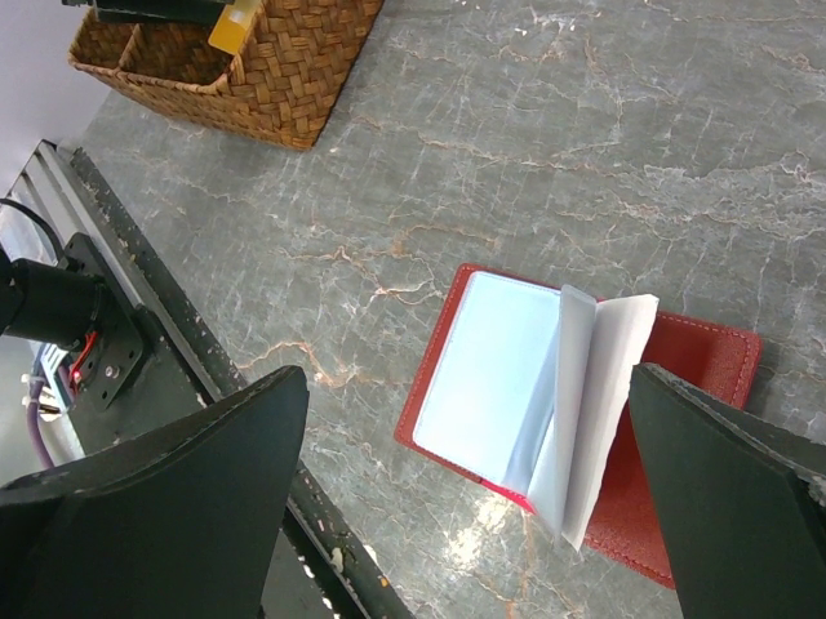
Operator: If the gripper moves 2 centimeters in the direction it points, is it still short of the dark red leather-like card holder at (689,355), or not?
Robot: Yes.
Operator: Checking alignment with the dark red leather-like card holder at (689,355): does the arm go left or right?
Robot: Right.
